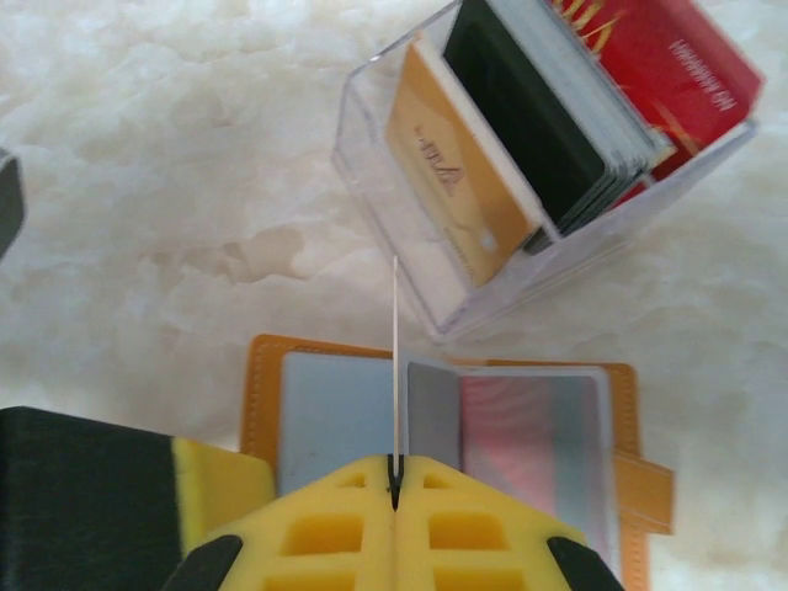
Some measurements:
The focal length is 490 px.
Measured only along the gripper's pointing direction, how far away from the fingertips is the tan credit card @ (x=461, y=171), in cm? 11.4
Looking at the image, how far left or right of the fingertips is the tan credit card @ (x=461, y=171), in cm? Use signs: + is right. +2.5
